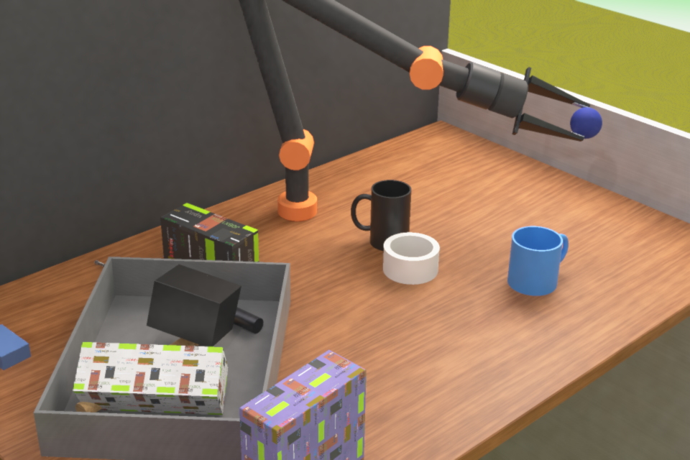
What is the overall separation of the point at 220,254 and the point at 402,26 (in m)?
0.748

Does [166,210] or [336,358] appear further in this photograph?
[166,210]

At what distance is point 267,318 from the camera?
5.496ft

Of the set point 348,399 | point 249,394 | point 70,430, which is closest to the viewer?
point 348,399

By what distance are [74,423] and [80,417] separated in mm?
14

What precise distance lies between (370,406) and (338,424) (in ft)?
0.908

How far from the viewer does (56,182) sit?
1769 mm

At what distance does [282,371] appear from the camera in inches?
61.37

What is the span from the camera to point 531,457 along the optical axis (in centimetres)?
254.8

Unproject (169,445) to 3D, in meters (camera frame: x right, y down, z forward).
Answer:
(-0.234, 0.286, 1.368)

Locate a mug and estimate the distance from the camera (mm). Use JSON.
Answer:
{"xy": [533, 264], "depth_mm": 1720}

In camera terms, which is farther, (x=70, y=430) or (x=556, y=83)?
(x=556, y=83)

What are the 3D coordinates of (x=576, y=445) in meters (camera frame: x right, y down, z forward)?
(0.542, 0.505, 2.415)

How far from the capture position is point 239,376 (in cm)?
154.0

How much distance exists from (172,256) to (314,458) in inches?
27.89

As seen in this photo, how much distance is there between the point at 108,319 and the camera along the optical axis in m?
1.668

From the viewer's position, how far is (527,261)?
1723 millimetres

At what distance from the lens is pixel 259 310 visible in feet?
5.561
